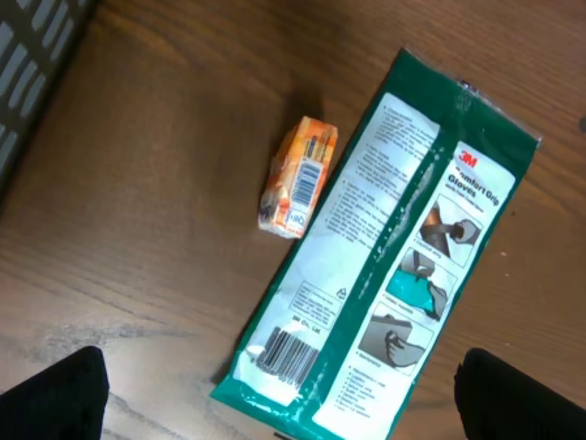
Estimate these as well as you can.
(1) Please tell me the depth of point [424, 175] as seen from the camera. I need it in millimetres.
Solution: Around 331mm.
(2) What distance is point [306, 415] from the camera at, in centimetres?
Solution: Around 30.5cm.
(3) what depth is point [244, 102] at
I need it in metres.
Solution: Around 0.315m.
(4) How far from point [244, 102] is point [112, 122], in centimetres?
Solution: Around 9.5cm.
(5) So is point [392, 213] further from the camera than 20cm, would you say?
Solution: Yes.
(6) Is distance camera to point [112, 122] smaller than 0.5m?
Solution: Yes.
